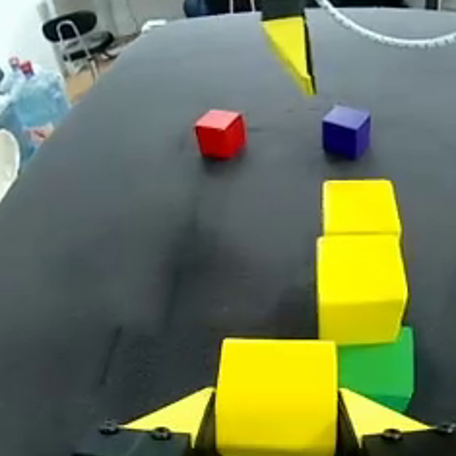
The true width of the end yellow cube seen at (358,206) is 3 centimeters.
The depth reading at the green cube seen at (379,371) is 14 centimeters.
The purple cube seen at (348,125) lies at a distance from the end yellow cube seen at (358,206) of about 16 centimeters.
